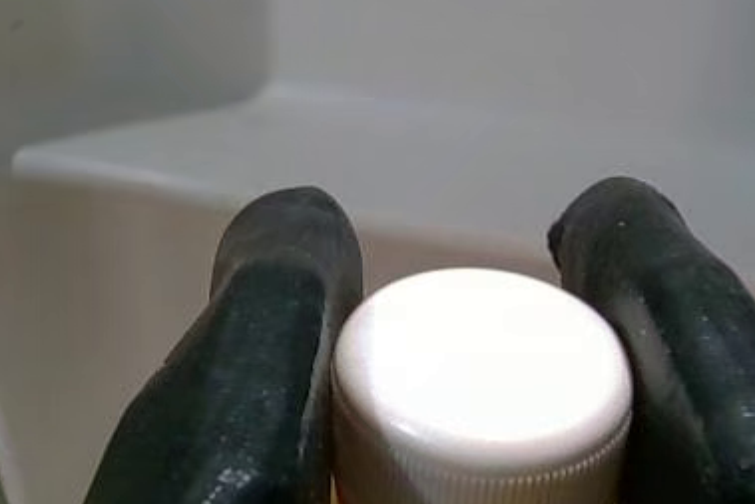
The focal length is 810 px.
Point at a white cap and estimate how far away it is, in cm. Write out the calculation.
Location: (483, 383)
Opposite edges: (335, 433), (624, 433)
Span in the image = 624 − 335 = 289 px
Real span ≈ 2.4 cm
Distance from the camera = focal length × real span ÷ span in the image = 810 × 2.4 ÷ 289 = 6.7 cm
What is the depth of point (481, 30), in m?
0.263
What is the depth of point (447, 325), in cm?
7.3
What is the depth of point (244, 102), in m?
0.288
